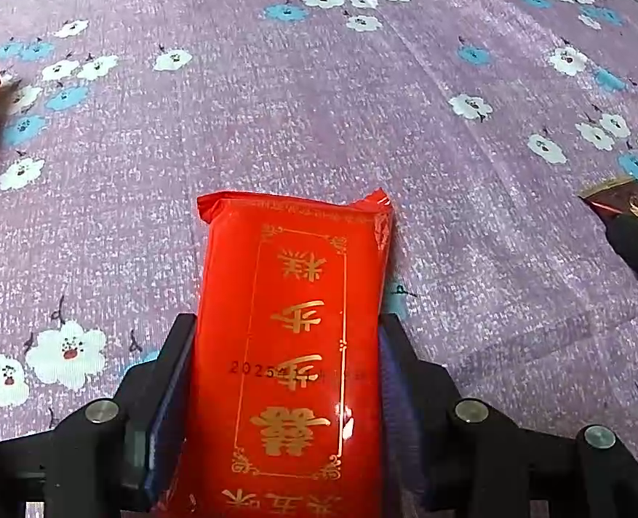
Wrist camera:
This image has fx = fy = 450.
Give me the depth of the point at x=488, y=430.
It's 7.6cm away.
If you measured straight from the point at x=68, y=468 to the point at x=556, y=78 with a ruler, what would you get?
approx 26.4cm
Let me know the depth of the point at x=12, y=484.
That's 6.1cm.
